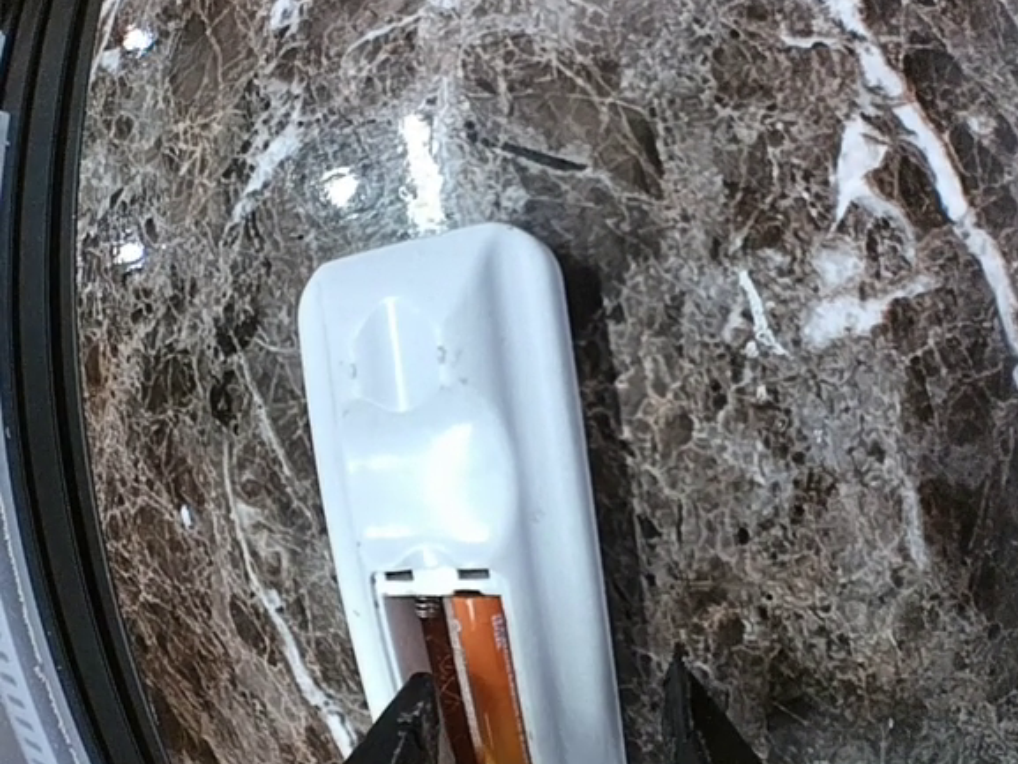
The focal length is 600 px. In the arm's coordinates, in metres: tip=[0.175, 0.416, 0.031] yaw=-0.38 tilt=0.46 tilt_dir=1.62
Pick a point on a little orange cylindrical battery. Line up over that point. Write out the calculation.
Little orange cylindrical battery: pixel (484, 637)
Spot straight below the gripper: (550, 700)
Offset right in the picture: about -0.011 m
Offset up in the picture: about 0.011 m
Picture right, in the arm's axes = (cos(yaw), sin(yaw)) = (cos(-0.38), sin(-0.38)) = (0.929, -0.371)
Picture up, in the arm's axes = (-sin(yaw), cos(yaw)) = (0.371, 0.929)
Move = offset right * picture right + offset up * picture up = -0.011 * (0.929, -0.371) + 0.011 * (0.371, 0.929) = (-0.006, 0.014) m
New position = tip + move = (0.175, 0.416) + (-0.006, 0.014) = (0.169, 0.430) m
Distance to move = sqrt((-0.006)^2 + 0.014^2) = 0.015 m
Lined up already (within 0.02 m)? 0.015 < 0.02, so yes
